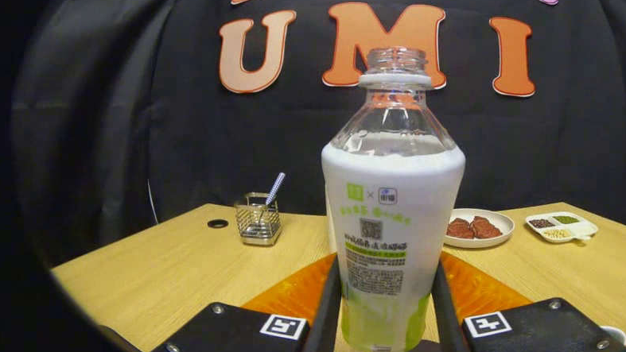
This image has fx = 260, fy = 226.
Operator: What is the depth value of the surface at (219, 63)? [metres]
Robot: 0.742
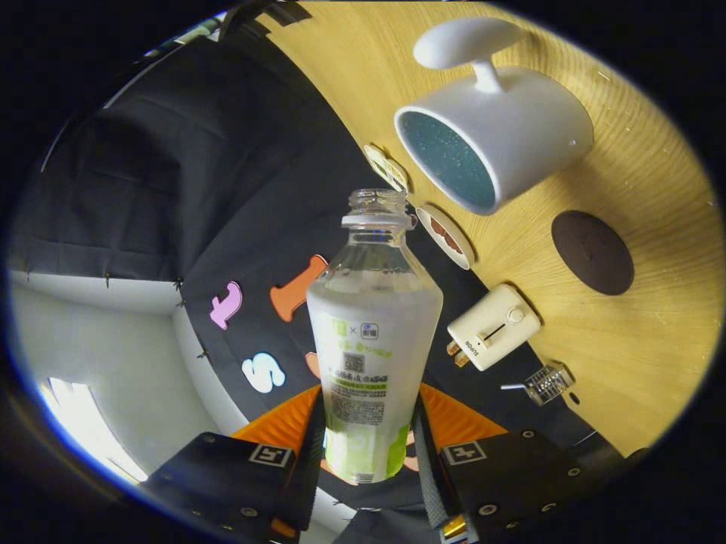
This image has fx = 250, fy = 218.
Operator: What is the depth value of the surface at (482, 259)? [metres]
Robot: 0.446
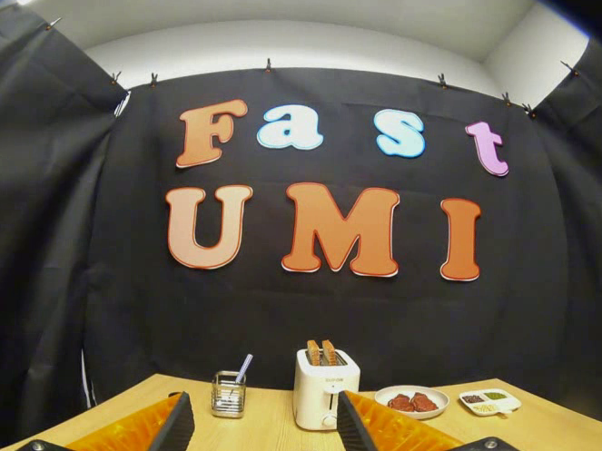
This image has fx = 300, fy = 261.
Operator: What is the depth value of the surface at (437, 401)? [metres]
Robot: 0.540
